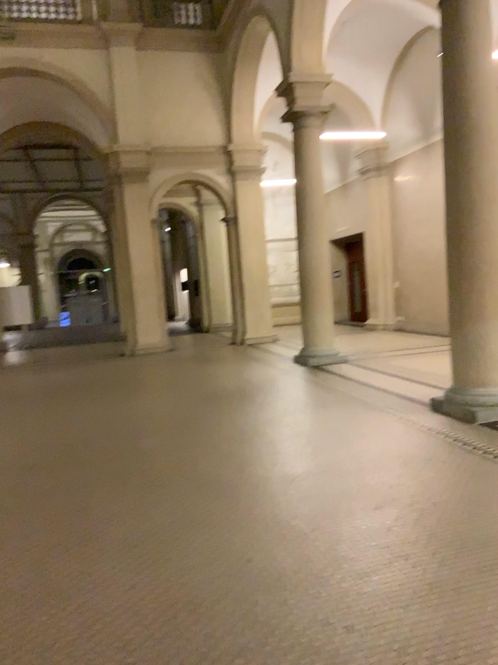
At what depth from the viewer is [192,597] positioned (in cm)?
254

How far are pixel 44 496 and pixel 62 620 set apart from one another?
1.64m

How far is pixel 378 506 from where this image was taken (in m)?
3.40

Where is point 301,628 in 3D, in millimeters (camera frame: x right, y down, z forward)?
(218, 1243, 2266)

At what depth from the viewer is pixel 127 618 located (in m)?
2.40

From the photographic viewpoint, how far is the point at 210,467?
14.2 feet

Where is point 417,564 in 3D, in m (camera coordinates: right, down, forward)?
(0.83, 1.16, 2.70)

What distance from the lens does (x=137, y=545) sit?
3.08 m

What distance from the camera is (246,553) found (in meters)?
2.92

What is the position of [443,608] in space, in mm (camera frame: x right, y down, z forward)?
(830, 1197, 2342)

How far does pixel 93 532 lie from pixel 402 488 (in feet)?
6.50

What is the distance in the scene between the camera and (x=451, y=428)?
16.0 feet

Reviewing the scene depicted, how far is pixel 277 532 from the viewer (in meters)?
3.14

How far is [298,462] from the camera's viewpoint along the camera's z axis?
432 cm

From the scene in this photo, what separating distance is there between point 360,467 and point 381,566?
4.68ft
